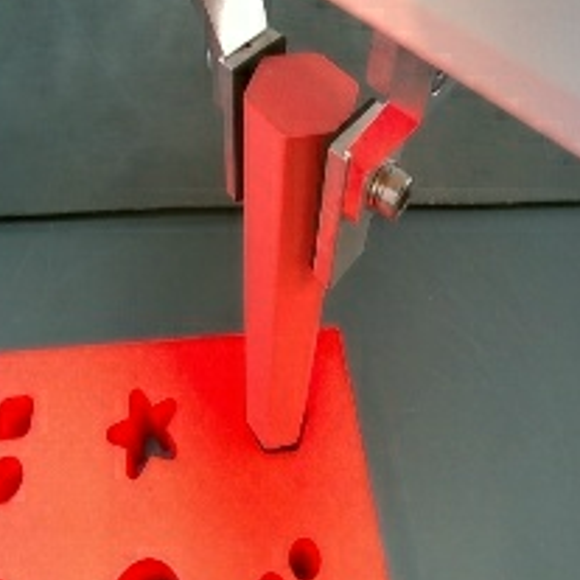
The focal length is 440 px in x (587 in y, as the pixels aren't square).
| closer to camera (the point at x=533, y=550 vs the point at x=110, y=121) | The point at x=533, y=550. |
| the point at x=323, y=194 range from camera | 0.116m. |
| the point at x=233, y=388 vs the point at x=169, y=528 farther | The point at x=233, y=388. |
